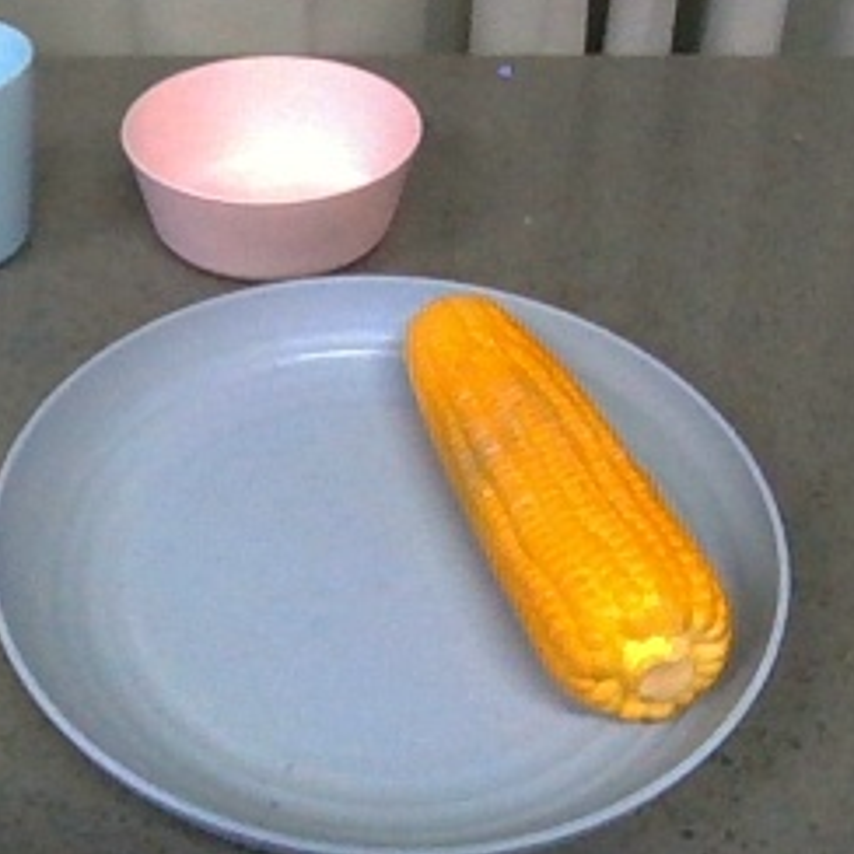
Estimate the width of the corn: is it above 90 mm? no
Which horizontal direction in the frame leads the corn to the plate at pixel 246,603? left
